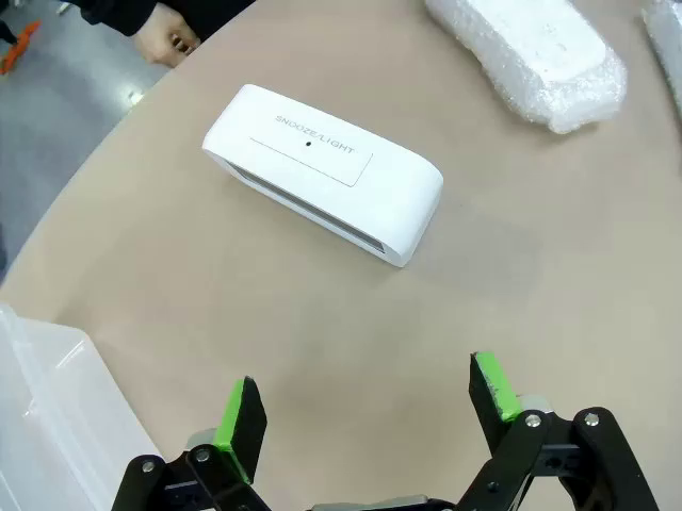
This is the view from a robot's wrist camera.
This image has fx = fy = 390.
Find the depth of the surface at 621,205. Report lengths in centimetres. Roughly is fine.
~22 cm
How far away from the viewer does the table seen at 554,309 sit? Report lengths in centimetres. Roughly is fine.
~22 cm
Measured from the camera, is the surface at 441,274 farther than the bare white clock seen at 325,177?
Yes
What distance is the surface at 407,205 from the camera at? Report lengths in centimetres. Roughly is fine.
~18 cm
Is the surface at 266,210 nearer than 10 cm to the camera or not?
No
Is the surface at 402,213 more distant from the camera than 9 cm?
Yes
